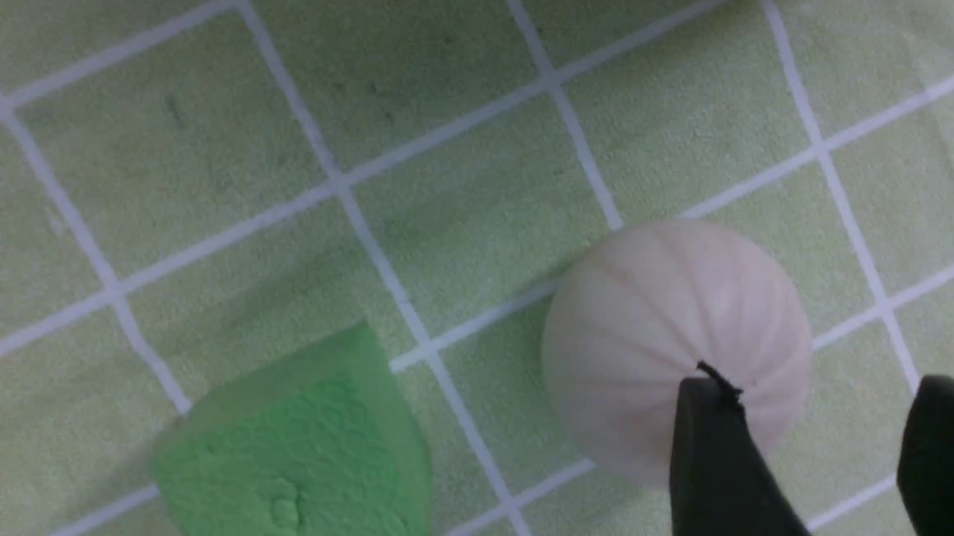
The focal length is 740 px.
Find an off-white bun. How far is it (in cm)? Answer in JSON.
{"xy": [675, 298], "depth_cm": 13.4}
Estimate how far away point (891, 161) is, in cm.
16.7
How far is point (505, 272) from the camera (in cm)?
15.8
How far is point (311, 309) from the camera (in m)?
0.15
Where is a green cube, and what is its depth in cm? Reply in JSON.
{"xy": [294, 456], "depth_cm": 12.2}
